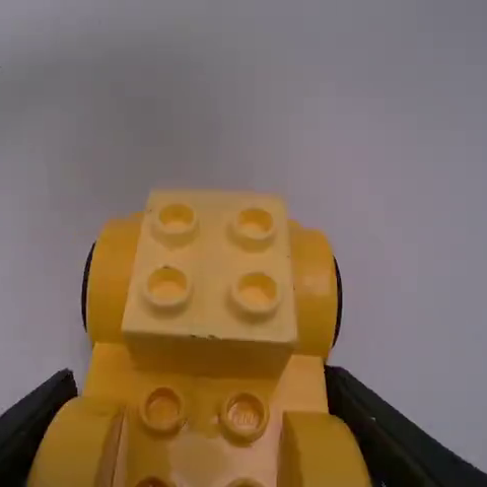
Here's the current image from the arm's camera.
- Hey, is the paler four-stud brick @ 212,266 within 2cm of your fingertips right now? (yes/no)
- No
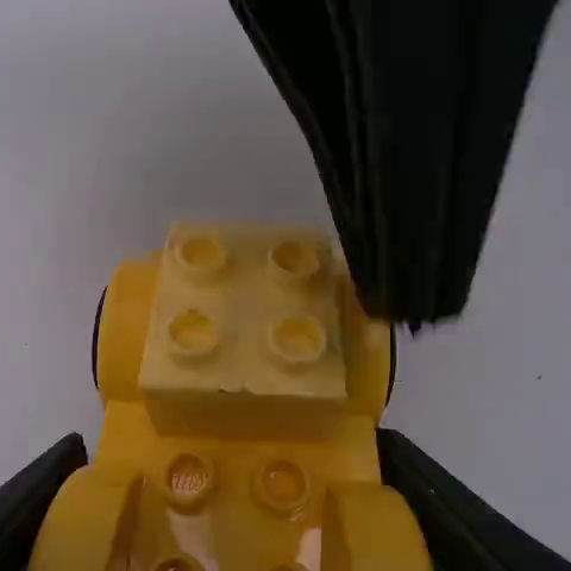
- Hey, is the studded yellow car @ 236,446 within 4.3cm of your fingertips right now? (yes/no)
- Yes
